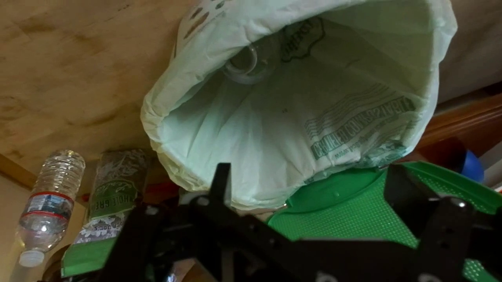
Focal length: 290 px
- the bottle at (46, 214) estimated length: 19.5 centimetres
